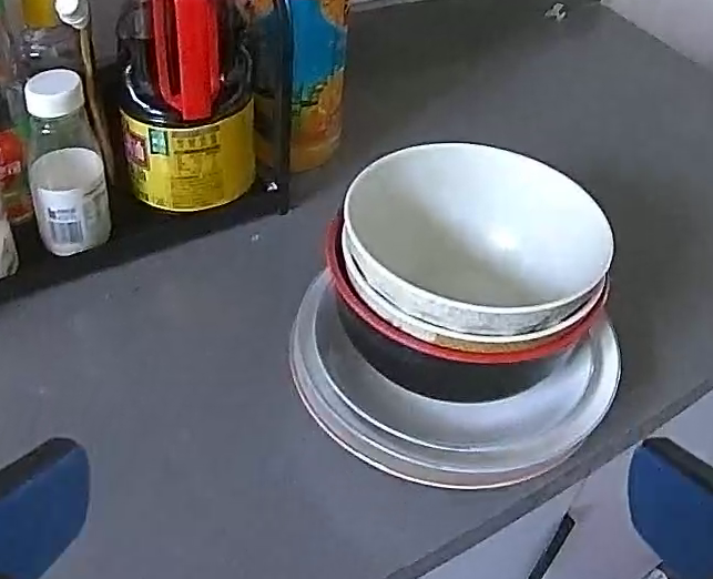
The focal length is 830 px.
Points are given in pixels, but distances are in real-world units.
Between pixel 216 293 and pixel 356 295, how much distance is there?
0.174 m

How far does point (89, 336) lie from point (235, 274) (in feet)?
0.404

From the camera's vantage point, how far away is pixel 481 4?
94.6 centimetres

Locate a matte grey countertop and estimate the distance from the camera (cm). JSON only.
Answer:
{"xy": [481, 87], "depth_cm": 85.7}

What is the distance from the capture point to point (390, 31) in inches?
35.23

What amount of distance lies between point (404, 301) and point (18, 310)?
309 mm

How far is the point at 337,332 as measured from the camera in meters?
0.517

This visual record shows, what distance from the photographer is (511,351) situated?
0.445 m

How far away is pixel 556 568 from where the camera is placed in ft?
2.380

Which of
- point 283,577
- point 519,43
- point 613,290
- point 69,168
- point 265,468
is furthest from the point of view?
point 519,43

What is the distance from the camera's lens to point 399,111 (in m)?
0.810

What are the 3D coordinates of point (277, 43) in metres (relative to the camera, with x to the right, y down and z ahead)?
(-0.058, -0.179, 0.581)

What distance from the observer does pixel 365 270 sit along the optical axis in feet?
1.478

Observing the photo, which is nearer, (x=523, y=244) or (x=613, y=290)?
(x=523, y=244)

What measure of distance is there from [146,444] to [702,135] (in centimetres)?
66.6

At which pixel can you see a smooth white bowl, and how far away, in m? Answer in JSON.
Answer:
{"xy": [475, 224], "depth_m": 0.541}

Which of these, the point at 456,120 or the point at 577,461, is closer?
the point at 577,461

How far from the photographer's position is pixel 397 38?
2.977 ft

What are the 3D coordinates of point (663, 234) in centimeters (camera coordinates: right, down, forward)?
(27.6, -4.7, 70.5)
